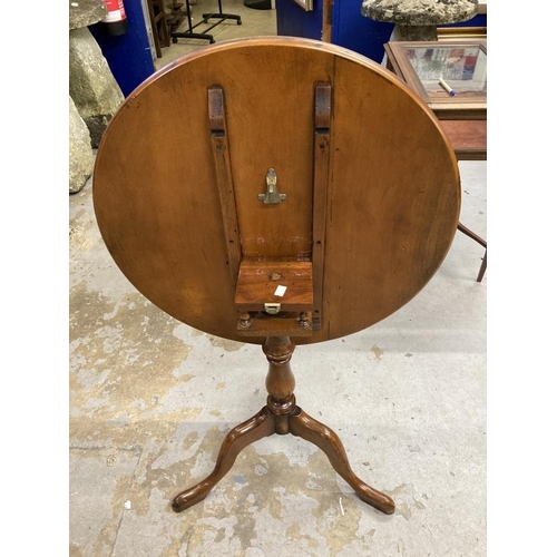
1. Guess how far the metal latch seen at column 271, row 189 is from the lens. Measure in centimeters. Format: JSON
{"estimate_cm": 142}
2. Distance of the spot at column 374, row 99 from the lens? Measure in centimeters. Format: JSON
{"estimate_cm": 133}
3. What's the distance to the tilt-top table from the camera position? Measure in centimeters. Format: JSON
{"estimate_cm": 147}
4. Compute the depth of the spot at column 375, row 153 in camera coordinates. Measure in centimeters. Format: JSON
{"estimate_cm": 139}
5. Where along the depth axis is the spot at column 364, row 177, counting from the camera? Measure in centimeters. Format: JSON
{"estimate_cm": 141}
